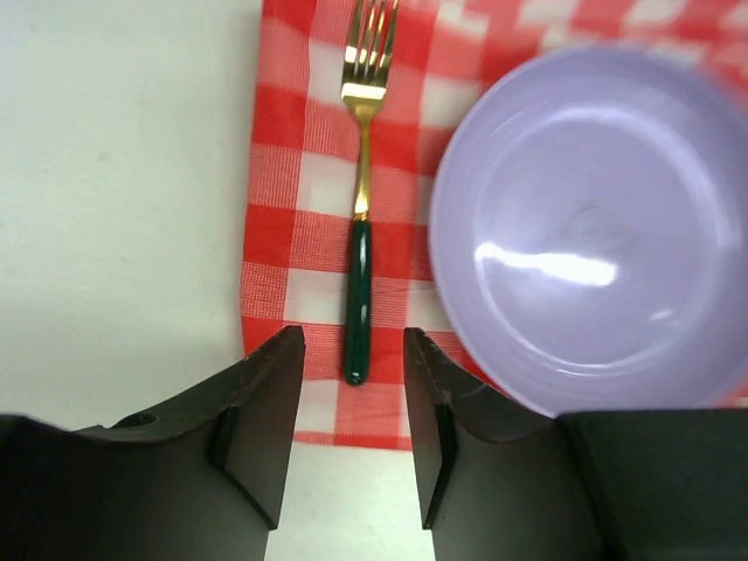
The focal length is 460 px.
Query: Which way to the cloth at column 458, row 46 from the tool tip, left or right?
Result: My answer: right.
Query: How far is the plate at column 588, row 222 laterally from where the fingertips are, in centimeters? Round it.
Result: 13 cm right, approximately.
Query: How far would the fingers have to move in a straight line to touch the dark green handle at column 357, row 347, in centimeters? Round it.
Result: Around 8 cm to the dark green handle at column 357, row 347.
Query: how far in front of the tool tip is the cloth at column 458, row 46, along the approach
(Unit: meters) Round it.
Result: 0.17 m along the approach axis.
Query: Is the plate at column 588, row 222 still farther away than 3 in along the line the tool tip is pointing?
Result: Yes.
